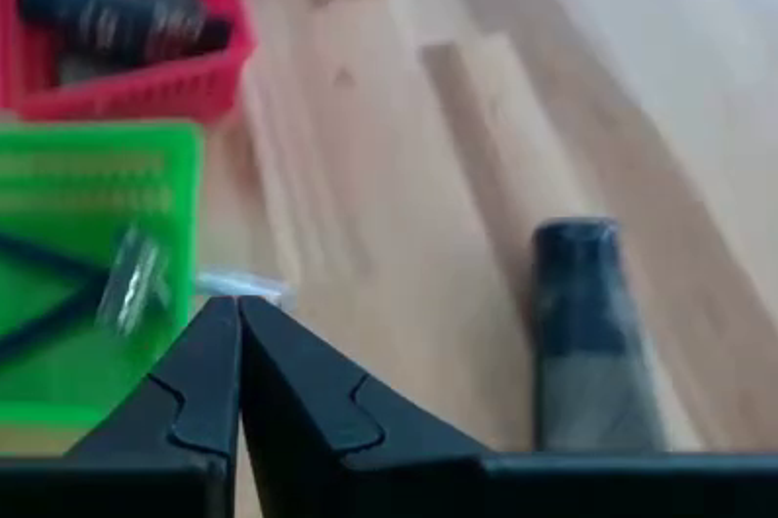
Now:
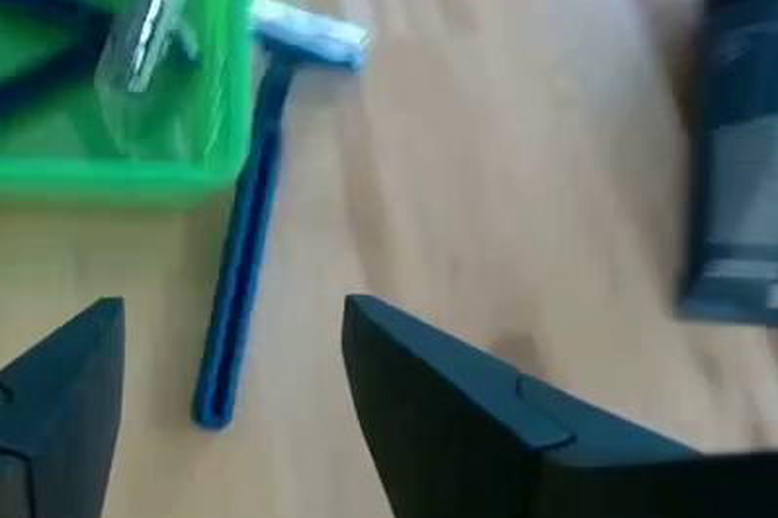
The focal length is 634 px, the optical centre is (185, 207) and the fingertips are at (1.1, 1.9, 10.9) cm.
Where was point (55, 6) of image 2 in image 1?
[68, 267]
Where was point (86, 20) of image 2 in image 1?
[89, 279]
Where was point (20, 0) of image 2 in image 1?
[43, 261]
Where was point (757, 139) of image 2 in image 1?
[573, 372]
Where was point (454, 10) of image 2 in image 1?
[359, 260]
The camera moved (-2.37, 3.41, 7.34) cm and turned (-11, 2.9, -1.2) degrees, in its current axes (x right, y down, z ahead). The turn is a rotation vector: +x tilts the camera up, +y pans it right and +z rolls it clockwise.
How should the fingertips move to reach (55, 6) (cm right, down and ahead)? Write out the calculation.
Match in image 1: (68, 267)
Lens distortion: small
Without the rotation = (68, 267) rotated by (11, -2.9, 1.2) degrees = (34, 142)
Disparity in y = 142 - 6 = 136 px
Pixels from centre = 142 - 207 = -65 px
Depth = (focal length * move down - pixels from centre * move ahead) / disparity = (634 * 3.41 - (-65) * 7.34) / 136 = (2161.94 - (-477.1)) / 136 = 2639.04 / 136 = 19.4 cm
Right of the camera = (x - centre x) * depth / focal length = (55 - 185) * 19.4 / 634 = -4.0 cm
Down from the camera = (y - centre y) * depth / focal length = (6 - 207) * 19.4 / 634 = -6.2 cm
Offset = (right, down, depth) - fingertips = (-4.0, -6.2, 19.4) - (1.1, 1.9, 10.9) = (-5.1, -8.1, 8.5) cm
Between the fingers? no
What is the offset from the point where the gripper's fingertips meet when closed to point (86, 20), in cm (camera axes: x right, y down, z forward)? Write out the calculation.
Match in image 1: (89, 279)
Lens distortion: small
Without the rotation = (89, 279) rotated by (11, -2.9, 1.2) degrees = (56, 155)
Disparity in y = 155 - 20 = 135 px
Pixels from centre = 155 - 207 = -52 px
Depth = (focal length * move down - pixels from centre * move ahead) / disparity = (634 * 3.41 - (-52) * 7.34) / 135 = (2161.94 - (-381.68)) / 135 = 2543.62 / 135 = 18.8 cm
Right of the camera = (x - centre x) * depth / focal length = (86 - 185) * 18.8 / 634 = -2.9 cm
Down from the camera = (y - centre y) * depth / focal length = (20 - 207) * 18.8 / 634 = -5.5 cm
Offset = (right, down, depth) - fingertips = (-2.9, -5.5, 18.8) - (1.1, 1.9, 10.9) = (-4.0, -7.4, 7.9) cm
Between the fingers? no
